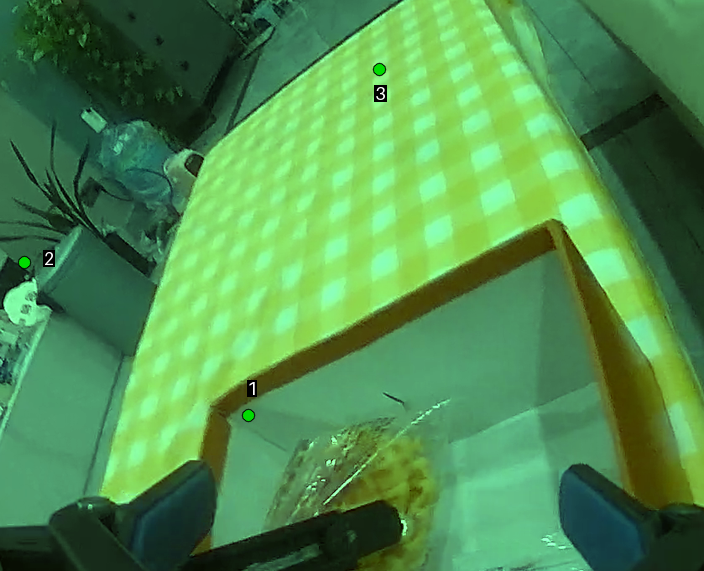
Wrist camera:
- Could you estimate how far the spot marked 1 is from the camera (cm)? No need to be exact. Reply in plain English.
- From where the picture was taken, the spot marked 1 is about 34 cm away.
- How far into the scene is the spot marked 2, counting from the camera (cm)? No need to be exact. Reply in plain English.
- Relative to the camera, the spot marked 2 sits at a depth of 215 cm.
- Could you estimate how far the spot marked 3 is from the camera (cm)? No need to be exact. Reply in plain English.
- Looking through the camera, the spot marked 3 is about 83 cm away.
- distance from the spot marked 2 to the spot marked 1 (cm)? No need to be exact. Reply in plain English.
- The straight-line distance between the spot marked 2 and the spot marked 1 is 216 cm.
